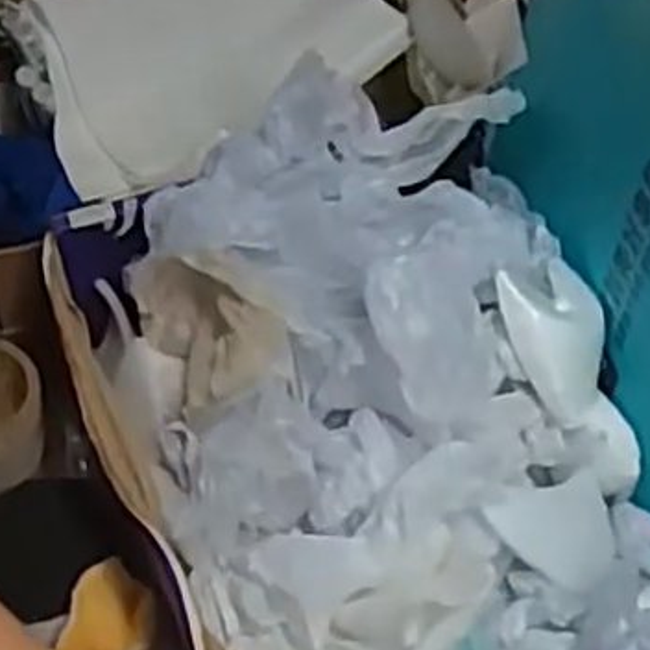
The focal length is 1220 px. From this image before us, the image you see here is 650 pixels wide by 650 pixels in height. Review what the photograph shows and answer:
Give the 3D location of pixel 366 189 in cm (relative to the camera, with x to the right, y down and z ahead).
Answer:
(2.4, -8.2, 74.6)

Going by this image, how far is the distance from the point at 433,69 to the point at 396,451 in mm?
402

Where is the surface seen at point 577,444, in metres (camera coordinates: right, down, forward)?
(0.140, 0.067, 0.693)

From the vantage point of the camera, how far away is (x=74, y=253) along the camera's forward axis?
73.9 cm

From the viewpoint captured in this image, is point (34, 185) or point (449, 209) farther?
point (34, 185)

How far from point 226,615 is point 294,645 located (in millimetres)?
40

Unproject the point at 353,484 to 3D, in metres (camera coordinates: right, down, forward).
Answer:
(0.015, 0.085, 0.647)

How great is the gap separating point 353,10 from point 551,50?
207mm

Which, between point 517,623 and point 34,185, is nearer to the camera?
point 517,623

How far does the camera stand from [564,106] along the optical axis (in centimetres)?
73.0

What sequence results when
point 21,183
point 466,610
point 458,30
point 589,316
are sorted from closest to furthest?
point 466,610 < point 589,316 < point 21,183 < point 458,30

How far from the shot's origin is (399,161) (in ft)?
2.439

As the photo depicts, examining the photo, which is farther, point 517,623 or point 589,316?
point 589,316

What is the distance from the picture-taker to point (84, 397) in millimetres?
670

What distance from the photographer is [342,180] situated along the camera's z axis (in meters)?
0.748

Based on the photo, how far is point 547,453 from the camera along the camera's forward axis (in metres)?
0.696

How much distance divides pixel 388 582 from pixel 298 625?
5.5cm

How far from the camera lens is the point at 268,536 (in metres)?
0.646

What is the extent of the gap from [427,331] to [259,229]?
0.122 metres

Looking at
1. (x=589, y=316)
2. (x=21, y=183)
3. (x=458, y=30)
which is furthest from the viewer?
(x=458, y=30)

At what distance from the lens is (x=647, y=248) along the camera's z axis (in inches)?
25.60

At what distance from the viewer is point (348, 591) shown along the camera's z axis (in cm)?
61.9

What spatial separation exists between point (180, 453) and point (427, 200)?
0.200 metres
